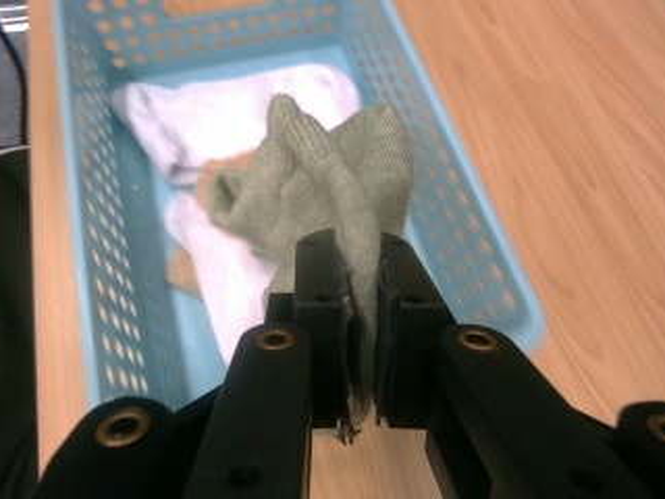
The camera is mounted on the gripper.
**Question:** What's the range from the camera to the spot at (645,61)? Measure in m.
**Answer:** About 0.417 m from the camera.

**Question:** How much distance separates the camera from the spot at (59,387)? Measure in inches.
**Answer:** About 10.1 in from the camera.

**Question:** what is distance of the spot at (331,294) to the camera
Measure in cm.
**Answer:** 8.1 cm or so.

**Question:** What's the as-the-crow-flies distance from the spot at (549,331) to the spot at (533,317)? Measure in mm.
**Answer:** Approximately 103 mm.

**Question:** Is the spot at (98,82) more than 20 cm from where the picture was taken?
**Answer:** Yep

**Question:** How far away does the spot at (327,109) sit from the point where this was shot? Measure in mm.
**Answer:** 348 mm or so.

